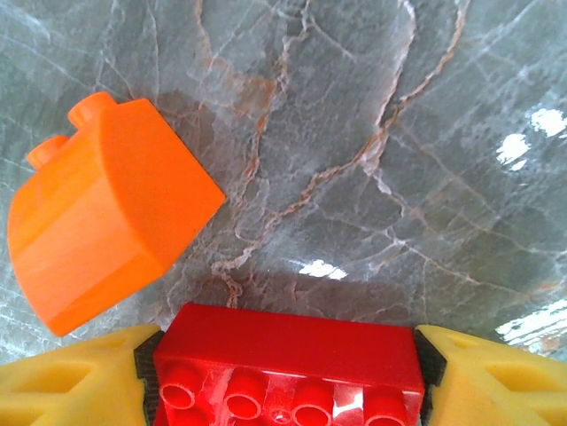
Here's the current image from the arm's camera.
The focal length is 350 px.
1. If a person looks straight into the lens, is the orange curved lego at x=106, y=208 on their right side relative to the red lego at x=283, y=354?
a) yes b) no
a) yes
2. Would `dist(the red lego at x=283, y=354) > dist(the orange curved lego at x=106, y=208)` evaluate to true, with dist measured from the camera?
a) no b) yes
b) yes
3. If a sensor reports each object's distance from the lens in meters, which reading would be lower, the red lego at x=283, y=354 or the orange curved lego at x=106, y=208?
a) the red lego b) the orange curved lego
b) the orange curved lego
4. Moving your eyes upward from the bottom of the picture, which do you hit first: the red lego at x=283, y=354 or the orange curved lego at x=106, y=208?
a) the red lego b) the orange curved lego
a) the red lego
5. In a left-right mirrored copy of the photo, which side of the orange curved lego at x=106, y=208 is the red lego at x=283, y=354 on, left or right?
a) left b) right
a) left
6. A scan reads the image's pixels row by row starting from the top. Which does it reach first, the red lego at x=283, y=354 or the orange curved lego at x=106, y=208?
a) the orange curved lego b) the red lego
a) the orange curved lego
